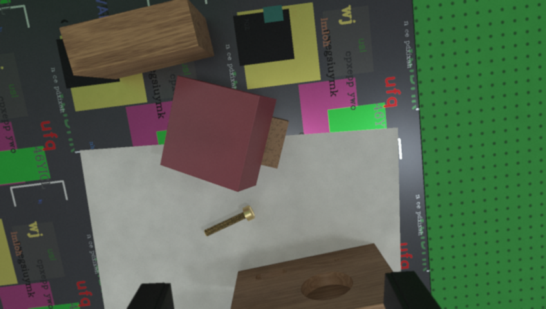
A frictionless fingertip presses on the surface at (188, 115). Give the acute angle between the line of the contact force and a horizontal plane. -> Roughly 69 degrees
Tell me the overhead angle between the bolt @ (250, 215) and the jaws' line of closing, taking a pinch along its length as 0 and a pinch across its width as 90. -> Roughly 23 degrees
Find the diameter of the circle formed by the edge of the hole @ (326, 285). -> Roughly 5 centimeters
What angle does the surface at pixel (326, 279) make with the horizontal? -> Roughly 5 degrees
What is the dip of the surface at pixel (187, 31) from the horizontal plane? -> Roughly 0 degrees
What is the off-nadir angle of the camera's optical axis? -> Roughly 9 degrees
